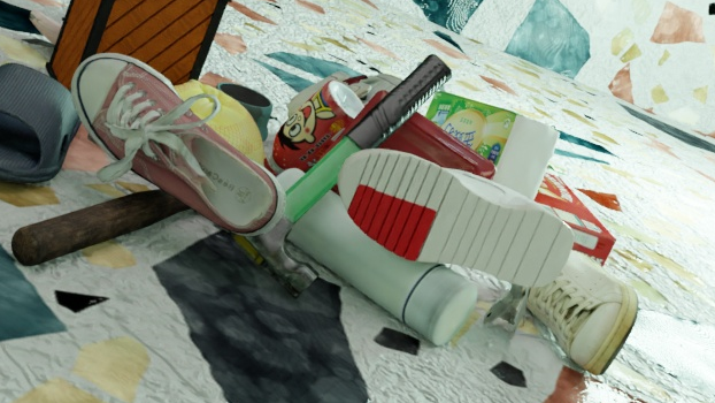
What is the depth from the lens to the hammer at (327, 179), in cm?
102.2
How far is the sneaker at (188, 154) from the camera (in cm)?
91.5
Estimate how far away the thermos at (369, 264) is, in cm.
101.2
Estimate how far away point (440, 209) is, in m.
0.942
